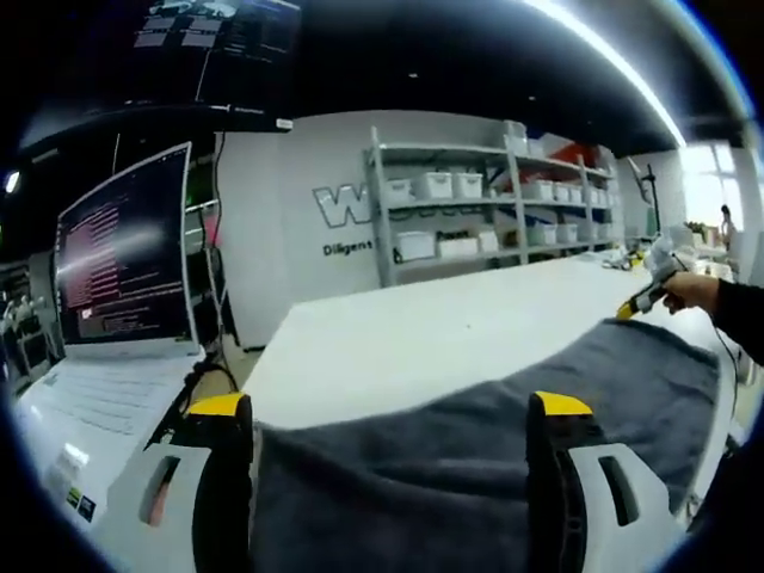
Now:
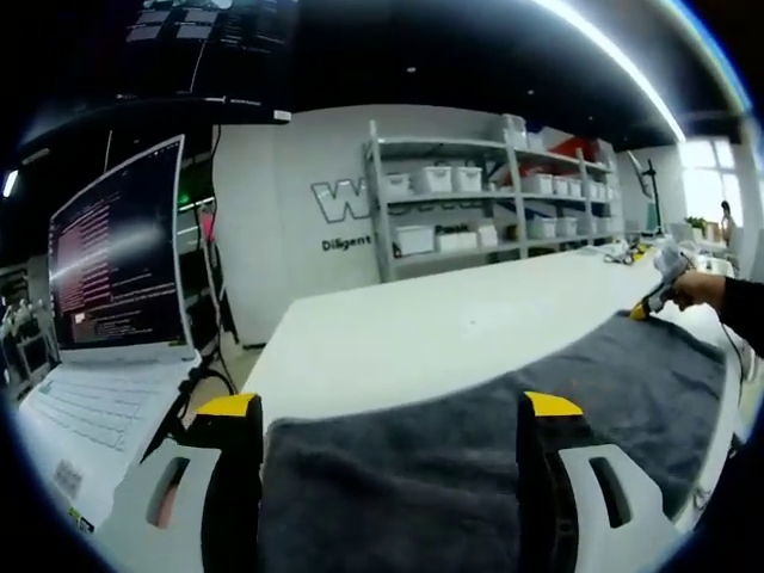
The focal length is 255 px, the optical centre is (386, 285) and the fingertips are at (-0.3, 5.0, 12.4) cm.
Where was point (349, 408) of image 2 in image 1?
[345, 412]
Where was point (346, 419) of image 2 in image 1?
[341, 423]
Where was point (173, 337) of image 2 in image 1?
[179, 333]
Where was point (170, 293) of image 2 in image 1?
[177, 291]
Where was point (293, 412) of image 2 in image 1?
[287, 415]
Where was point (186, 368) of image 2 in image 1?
[191, 362]
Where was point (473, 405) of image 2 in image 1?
[463, 409]
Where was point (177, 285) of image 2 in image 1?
[184, 284]
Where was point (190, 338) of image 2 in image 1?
[195, 334]
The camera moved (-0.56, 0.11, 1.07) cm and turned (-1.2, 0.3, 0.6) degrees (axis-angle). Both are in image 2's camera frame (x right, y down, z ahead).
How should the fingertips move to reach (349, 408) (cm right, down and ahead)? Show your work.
In image 1: (345, 412)
Lens distortion: small
Corrected for the turn = (345, 412) rotated by (1.2, -0.3, -0.6) degrees = (345, 406)
Shift in x = 345 - 349 = -4 px, too small to triangulate
Depth by eye ≈ 30.8 cm
Right of the camera ≈ -5.0 cm
Down from the camera ≈ 16.4 cm
Offset = (right, down, depth) - fingertips = (-5.0, 16.4, 30.8) - (-0.3, 5.0, 12.4) = (-4.7, 11.4, 18.4) cm
If I closed now, would that point be between the fingertips? no
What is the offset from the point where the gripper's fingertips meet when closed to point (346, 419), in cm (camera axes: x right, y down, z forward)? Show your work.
In image 1: (341, 423)
Lens distortion: too large to triangulate
Depth by eye ≈ 28.6 cm
Right of the camera ≈ -5.0 cm
Down from the camera ≈ 16.9 cm
Offset = (right, down, depth) - fingertips = (-5.0, 16.9, 28.6) - (-0.3, 5.0, 12.4) = (-4.7, 11.9, 16.2) cm
If I closed now, would that point be between the fingertips? no
